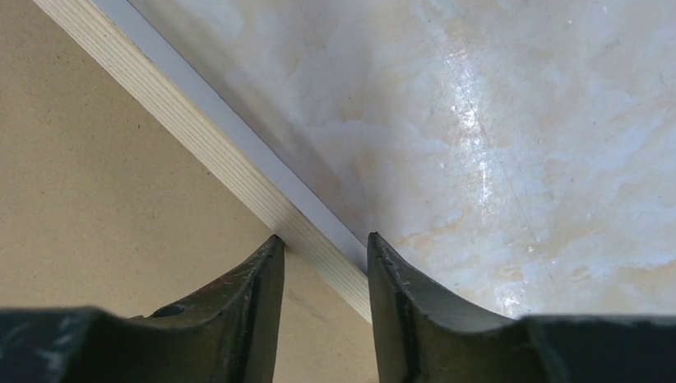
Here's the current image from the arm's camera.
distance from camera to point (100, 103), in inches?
Estimated at 5.3 in.

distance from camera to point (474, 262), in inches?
Estimated at 6.2 in.

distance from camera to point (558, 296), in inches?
Estimated at 6.3 in.

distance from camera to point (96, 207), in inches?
Estimated at 6.1 in.

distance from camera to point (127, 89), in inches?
Estimated at 4.7 in.

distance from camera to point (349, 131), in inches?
Estimated at 5.4 in.

